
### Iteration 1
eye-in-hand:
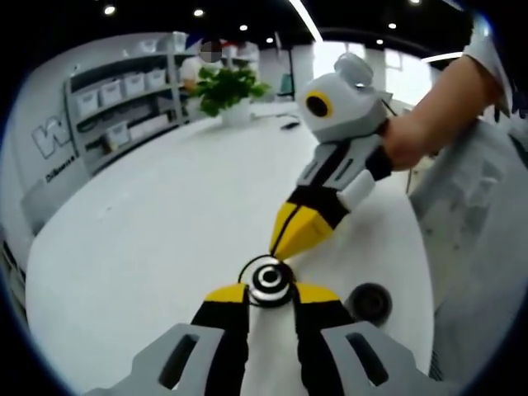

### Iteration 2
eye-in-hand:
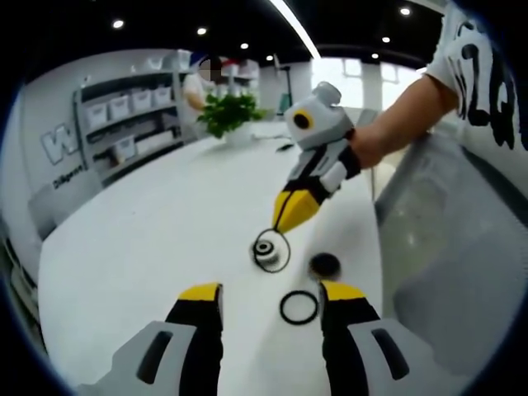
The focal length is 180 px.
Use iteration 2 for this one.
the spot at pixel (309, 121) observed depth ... 19.6 cm
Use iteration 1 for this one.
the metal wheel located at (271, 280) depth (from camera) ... 13.7 cm
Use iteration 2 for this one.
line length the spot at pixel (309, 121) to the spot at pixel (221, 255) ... 22.9 cm
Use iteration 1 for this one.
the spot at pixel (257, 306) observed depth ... 13.1 cm
